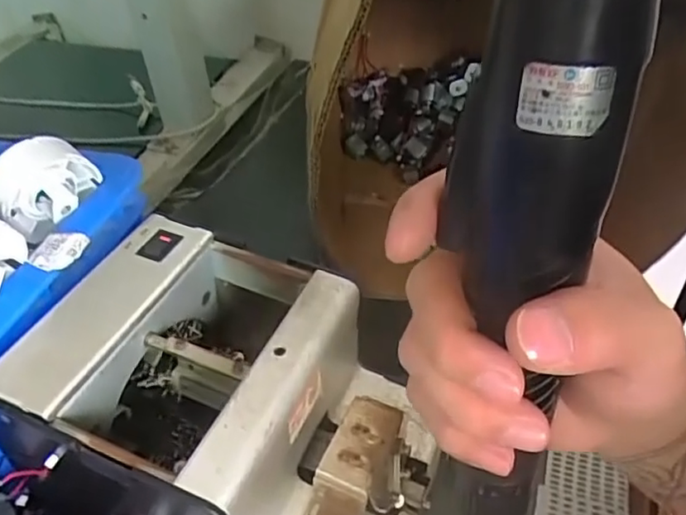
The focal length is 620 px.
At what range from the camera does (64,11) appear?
818 mm

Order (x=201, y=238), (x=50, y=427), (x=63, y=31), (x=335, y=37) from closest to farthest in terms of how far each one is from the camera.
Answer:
(x=50, y=427) < (x=201, y=238) < (x=335, y=37) < (x=63, y=31)

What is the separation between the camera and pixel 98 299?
0.294 metres

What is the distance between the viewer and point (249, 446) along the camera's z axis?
0.235 metres

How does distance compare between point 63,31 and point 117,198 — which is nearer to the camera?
point 117,198

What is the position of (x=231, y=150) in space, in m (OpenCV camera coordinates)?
(-0.108, -0.104, 0.603)

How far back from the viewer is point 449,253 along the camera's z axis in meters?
0.186

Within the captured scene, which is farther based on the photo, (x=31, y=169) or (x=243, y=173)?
(x=243, y=173)

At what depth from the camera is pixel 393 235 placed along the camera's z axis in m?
0.178

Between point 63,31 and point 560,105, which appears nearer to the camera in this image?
point 560,105

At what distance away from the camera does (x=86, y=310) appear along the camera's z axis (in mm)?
289

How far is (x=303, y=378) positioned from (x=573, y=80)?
0.167 m

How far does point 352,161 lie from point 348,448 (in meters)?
0.365

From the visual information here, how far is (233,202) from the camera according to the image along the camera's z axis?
601 millimetres

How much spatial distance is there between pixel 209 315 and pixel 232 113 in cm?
34.7

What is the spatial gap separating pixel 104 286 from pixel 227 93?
42.3 centimetres

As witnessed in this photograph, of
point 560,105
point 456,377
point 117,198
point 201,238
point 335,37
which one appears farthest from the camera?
point 335,37

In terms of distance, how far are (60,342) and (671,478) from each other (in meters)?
0.270

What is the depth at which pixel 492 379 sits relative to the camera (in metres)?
0.183

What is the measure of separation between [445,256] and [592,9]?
78mm

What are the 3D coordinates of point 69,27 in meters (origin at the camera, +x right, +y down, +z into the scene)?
(-0.372, -0.312, 0.844)

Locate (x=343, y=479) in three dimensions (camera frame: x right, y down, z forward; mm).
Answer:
(0, 97, 270)

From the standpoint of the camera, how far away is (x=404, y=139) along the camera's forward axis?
0.582 m
